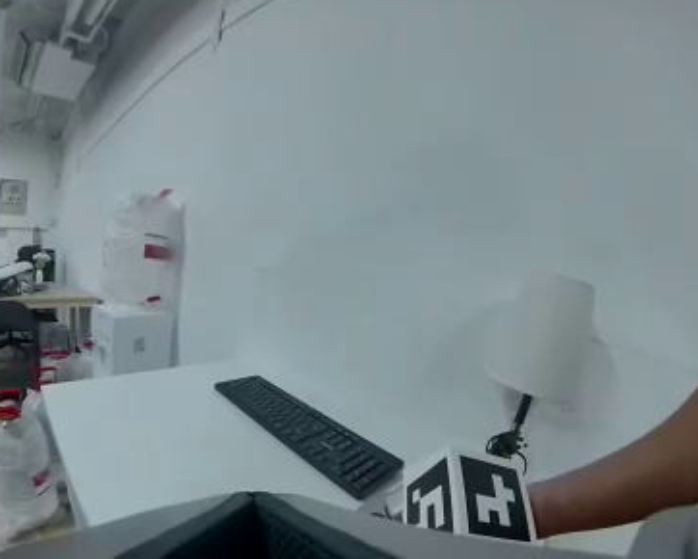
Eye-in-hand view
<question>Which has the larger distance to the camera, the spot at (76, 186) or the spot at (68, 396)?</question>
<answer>That would be the spot at (76, 186).</answer>
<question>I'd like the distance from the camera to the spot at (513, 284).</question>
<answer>Close to 56.7 centimetres.</answer>
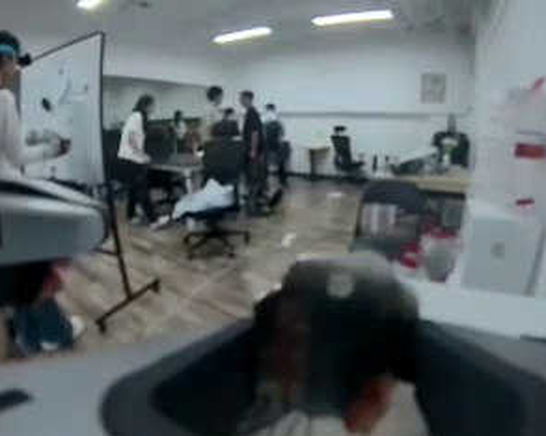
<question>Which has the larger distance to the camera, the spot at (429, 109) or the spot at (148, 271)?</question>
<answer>That would be the spot at (429, 109).</answer>
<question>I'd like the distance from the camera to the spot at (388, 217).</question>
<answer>Close to 315.5 centimetres.</answer>
